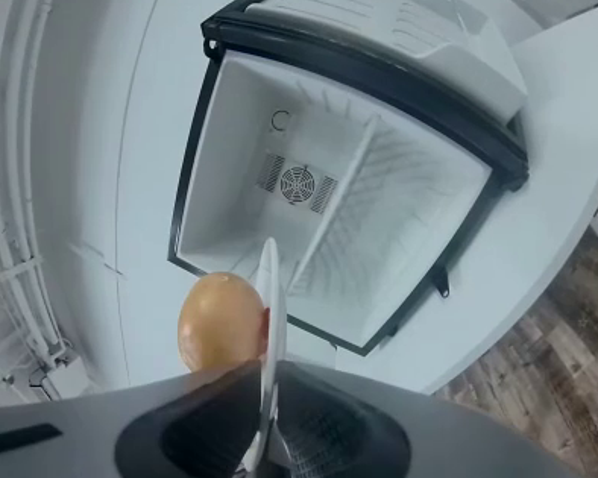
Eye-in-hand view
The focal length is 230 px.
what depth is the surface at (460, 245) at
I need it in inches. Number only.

12.7

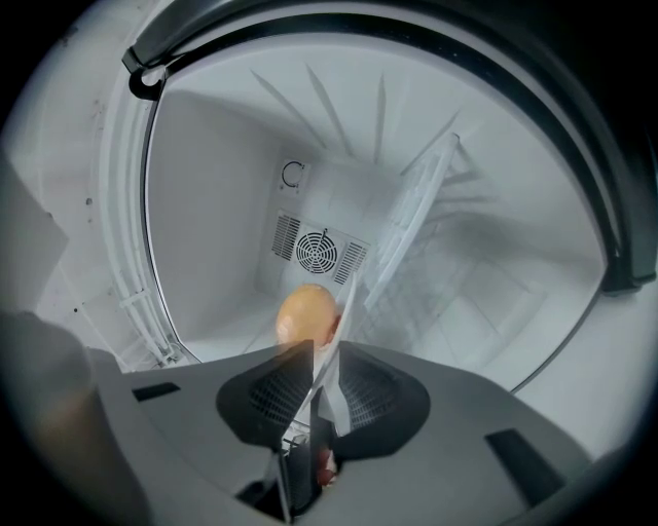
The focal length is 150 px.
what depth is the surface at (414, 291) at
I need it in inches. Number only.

10.6

